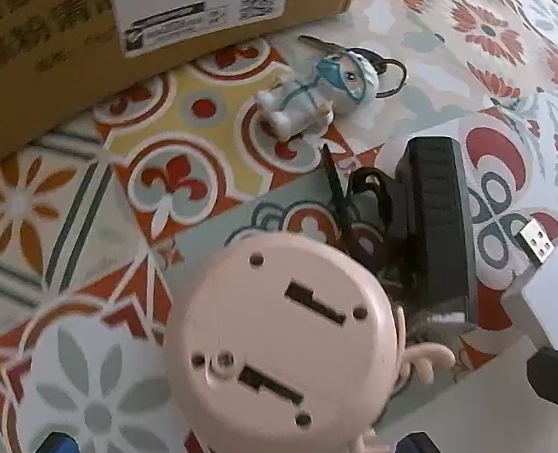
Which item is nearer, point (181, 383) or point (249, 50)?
point (181, 383)

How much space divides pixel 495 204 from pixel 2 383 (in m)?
0.22

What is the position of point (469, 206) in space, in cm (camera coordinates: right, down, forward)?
(6.6, -1.0, 13.4)

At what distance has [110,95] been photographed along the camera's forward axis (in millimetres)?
166

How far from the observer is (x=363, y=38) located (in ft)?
0.64

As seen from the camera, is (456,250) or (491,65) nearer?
(456,250)

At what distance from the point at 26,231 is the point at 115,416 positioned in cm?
8.4

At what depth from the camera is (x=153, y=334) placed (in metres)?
0.14

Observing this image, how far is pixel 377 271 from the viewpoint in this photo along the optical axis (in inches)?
5.70

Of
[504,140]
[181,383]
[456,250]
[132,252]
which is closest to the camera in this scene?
[181,383]

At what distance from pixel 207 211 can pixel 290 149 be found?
42 mm

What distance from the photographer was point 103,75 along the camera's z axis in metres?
0.15

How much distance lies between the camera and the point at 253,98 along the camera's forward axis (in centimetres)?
16.0

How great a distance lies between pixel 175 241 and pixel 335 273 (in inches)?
2.55

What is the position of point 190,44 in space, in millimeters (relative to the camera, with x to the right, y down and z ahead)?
(-35, -80, 165)

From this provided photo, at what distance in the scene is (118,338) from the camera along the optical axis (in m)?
0.14

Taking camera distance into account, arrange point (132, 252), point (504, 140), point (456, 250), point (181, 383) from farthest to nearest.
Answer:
point (504, 140) → point (132, 252) → point (456, 250) → point (181, 383)

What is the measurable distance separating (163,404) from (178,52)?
0.467ft

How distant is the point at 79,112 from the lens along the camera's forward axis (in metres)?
0.17

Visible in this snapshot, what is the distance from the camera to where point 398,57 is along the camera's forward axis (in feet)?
0.63

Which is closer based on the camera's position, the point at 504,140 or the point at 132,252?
the point at 132,252

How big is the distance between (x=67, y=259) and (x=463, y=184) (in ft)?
0.48

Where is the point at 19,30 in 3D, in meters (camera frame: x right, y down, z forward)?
(-0.083, -0.073, 0.110)
